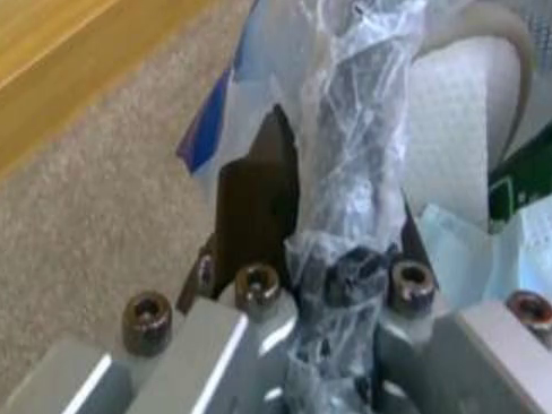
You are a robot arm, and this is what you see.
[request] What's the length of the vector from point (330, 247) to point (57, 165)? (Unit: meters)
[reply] About 0.479 meters, straight-line.
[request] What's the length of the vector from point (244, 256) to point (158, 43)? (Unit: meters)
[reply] About 0.534 meters, straight-line.
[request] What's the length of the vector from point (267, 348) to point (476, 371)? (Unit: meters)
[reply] About 0.035 meters, straight-line.
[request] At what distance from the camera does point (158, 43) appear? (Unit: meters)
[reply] It's about 0.617 meters away.
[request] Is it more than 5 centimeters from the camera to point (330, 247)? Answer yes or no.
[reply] yes
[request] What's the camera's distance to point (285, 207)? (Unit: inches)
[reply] Maybe 4.9 inches.
